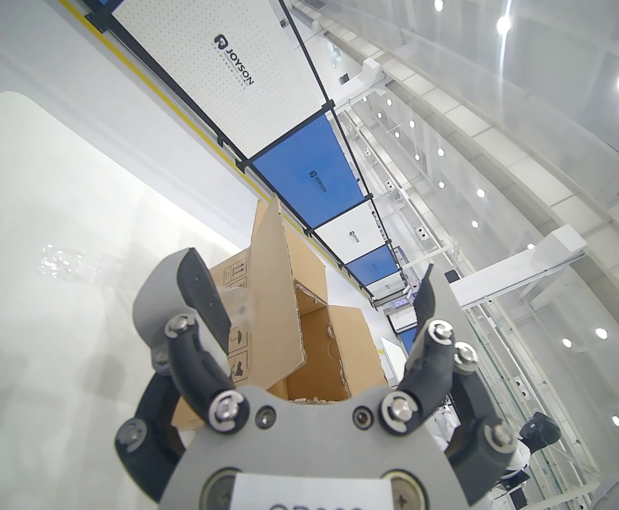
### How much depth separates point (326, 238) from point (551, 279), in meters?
~2.55 meters.

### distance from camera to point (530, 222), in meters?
~6.69 meters.

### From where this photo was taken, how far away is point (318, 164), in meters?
~2.76 meters.

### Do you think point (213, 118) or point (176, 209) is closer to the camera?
Point (176, 209).

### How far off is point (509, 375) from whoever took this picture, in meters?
~6.85 meters.

